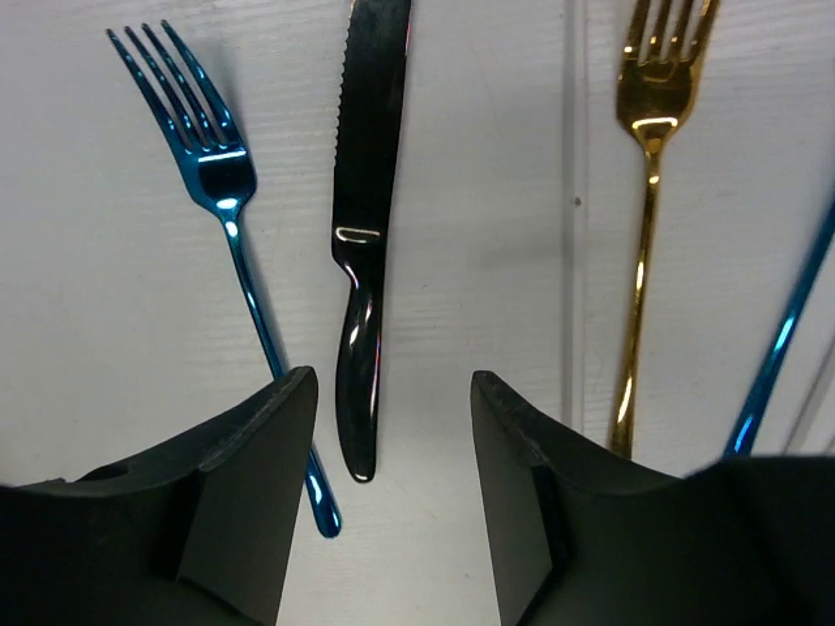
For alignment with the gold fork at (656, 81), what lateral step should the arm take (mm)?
Just about 76 millimeters to the right.
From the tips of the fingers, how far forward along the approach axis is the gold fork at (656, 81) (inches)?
2.6 inches forward.
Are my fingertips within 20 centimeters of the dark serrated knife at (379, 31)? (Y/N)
Y.
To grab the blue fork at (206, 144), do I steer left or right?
Left, judging by the image.
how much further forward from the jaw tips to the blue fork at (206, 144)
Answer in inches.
I'd say 2.4 inches.
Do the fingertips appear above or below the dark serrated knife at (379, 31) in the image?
The fingertips appear below the dark serrated knife at (379, 31) in the image.
